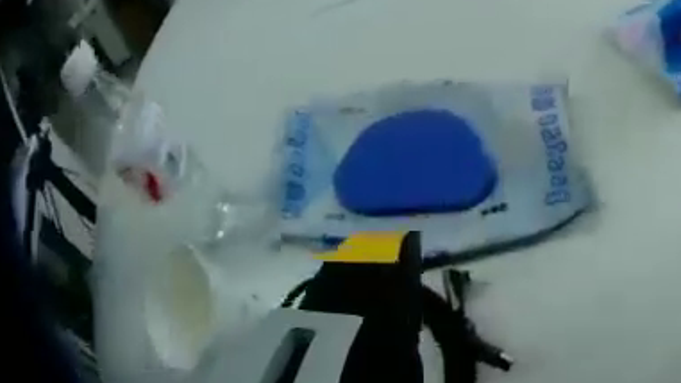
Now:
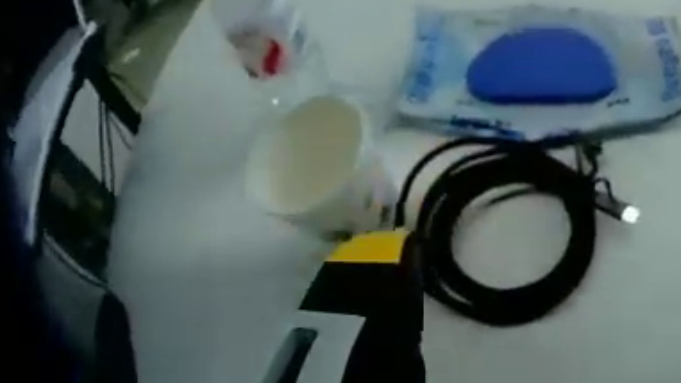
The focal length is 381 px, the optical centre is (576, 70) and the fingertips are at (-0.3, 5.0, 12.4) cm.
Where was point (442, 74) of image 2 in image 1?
[314, 181]
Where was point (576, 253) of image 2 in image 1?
out of view
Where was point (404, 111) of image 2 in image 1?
[281, 228]
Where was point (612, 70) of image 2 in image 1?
[488, 165]
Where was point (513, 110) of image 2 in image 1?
[385, 223]
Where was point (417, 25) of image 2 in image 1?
[285, 125]
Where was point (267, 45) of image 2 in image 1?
[144, 177]
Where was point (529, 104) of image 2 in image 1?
[400, 216]
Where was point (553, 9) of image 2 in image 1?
[425, 85]
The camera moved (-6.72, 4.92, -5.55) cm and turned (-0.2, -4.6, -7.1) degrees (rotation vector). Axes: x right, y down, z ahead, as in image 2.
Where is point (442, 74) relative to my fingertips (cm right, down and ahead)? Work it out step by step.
In image 1: (314, 181)
Lens distortion: too large to triangulate
Depth by eye ~ 27.4 cm
Right of the camera ~ -10.1 cm
Down from the camera ~ 0.3 cm
Offset = (right, down, depth) - fingertips = (-10.1, 0.3, 27.4) - (-0.3, 5.0, 12.4) = (-9.8, -4.7, 15.0) cm
Between the fingers? no
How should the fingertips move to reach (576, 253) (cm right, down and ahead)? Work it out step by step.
In image 1: out of view, so can't triangulate
Depth by eye ~ 18.4 cm
Right of the camera ~ 0.0 cm
Down from the camera ~ 9.6 cm
Offset = (right, down, depth) - fingertips = (0.0, 9.6, 18.4) - (-0.3, 5.0, 12.4) = (0.3, 4.6, 6.0) cm
Between the fingers? no
